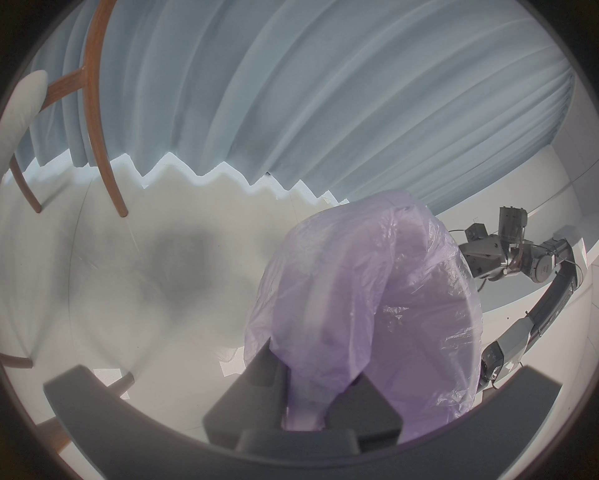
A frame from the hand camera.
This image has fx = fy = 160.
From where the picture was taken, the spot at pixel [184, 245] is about 39.8 centimeters away.
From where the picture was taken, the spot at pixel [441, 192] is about 116.4 centimeters away.
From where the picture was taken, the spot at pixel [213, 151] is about 43.4 centimeters away.
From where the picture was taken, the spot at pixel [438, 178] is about 93.4 centimeters away.
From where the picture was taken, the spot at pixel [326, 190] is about 79.0 centimeters away.
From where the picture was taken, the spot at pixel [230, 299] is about 42.4 centimeters away.
